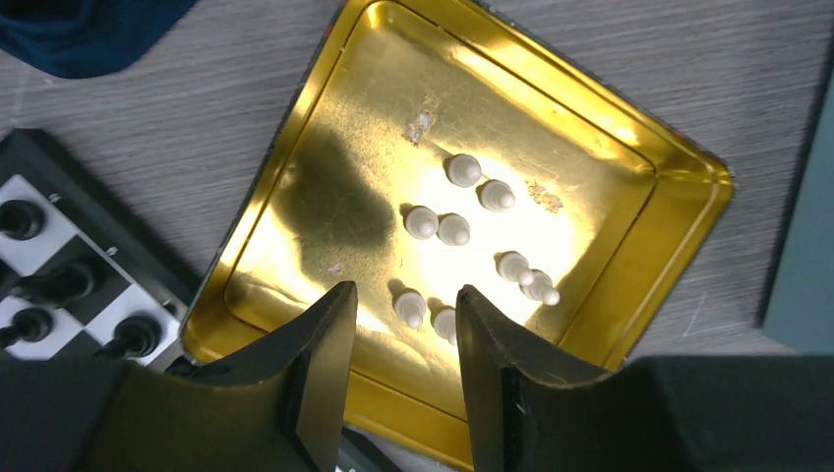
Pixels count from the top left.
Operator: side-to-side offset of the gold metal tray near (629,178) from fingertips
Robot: In the left-right direction, the gold metal tray near (629,178) is displaced from the claw by 4.5 in right.
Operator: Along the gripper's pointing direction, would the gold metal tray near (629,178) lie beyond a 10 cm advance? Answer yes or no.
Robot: no
